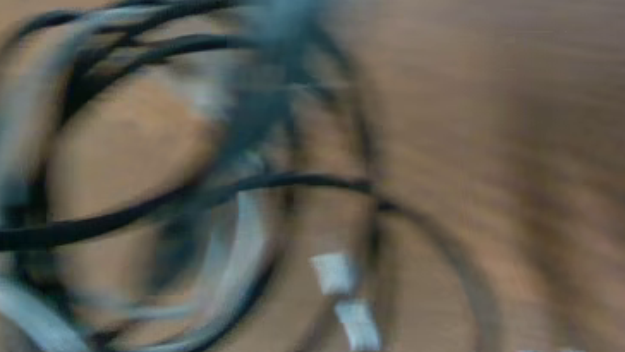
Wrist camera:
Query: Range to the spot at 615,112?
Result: approx. 28.9 cm
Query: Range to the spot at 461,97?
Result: approx. 33.4 cm
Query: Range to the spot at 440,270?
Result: approx. 29.1 cm
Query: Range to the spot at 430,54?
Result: approx. 36.1 cm
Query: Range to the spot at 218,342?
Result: approx. 33.4 cm
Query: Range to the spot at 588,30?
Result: approx. 31.6 cm
